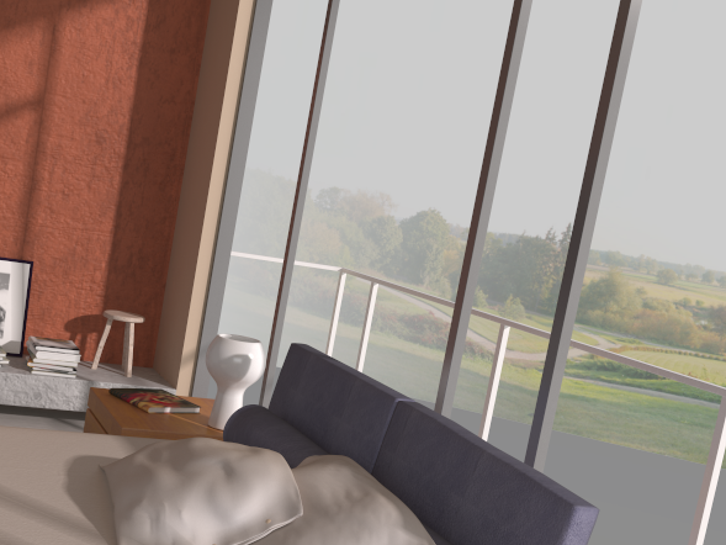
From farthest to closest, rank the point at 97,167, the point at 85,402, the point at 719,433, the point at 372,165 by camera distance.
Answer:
the point at 372,165 > the point at 97,167 > the point at 85,402 > the point at 719,433

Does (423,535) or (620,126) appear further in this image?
(620,126)

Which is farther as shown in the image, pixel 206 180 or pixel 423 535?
pixel 206 180

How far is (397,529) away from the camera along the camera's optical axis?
2434mm

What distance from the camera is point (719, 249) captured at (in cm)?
2150

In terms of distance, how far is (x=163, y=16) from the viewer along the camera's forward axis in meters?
6.33

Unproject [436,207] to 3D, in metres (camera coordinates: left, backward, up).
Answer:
(-1.50, -22.87, 1.32)

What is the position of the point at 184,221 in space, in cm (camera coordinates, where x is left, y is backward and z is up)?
(104, -635, 30)

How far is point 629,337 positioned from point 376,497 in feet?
65.8

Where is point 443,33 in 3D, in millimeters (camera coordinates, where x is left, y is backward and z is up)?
(-1599, -22783, 4829)

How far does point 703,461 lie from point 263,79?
11901mm

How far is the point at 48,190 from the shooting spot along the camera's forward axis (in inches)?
243

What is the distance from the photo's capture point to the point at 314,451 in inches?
122

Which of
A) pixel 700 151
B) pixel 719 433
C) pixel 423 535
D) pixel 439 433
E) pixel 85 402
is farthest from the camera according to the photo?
pixel 700 151

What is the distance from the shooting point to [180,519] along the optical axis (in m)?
2.56

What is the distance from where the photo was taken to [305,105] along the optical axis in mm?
23559

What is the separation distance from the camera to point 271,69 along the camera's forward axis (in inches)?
934

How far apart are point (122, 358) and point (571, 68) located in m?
17.3

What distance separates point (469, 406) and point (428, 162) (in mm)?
5098

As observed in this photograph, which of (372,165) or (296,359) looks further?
(372,165)

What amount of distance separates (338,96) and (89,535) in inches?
836

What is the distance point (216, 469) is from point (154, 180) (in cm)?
395

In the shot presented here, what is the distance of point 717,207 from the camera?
21.5 meters
